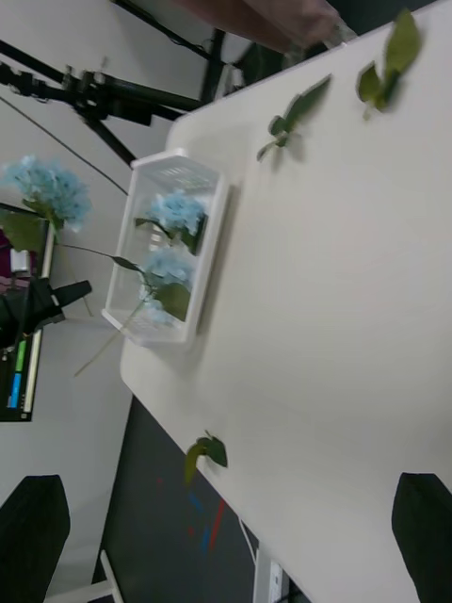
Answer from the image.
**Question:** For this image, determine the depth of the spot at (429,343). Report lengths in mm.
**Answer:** 376 mm

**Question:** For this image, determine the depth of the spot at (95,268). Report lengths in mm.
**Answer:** 2324 mm

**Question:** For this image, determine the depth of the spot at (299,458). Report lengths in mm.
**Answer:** 492 mm

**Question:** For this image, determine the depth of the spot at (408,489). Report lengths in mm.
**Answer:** 84 mm

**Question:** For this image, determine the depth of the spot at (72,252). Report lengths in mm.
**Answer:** 2217 mm

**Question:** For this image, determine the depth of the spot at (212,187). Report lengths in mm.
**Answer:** 757 mm

